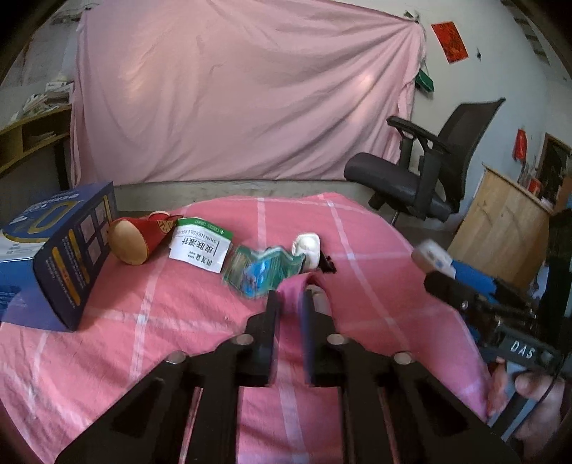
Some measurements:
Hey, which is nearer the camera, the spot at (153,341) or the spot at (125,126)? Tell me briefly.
The spot at (153,341) is nearer the lens.

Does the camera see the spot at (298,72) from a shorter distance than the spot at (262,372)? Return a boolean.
False

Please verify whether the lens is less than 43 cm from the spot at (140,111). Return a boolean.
False

